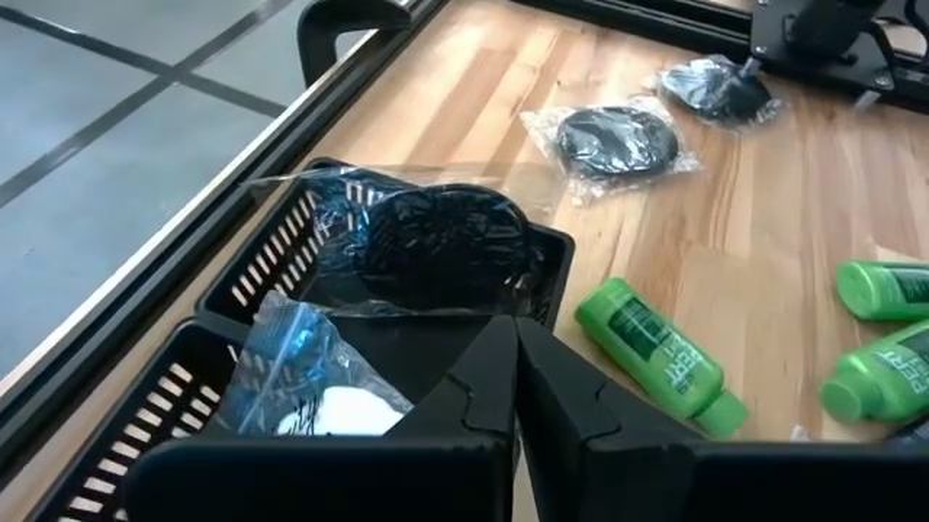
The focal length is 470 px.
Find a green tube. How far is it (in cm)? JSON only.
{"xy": [640, 340], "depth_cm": 25.7}
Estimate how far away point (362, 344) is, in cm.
26.8
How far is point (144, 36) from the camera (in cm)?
207.3
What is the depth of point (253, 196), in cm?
31.0
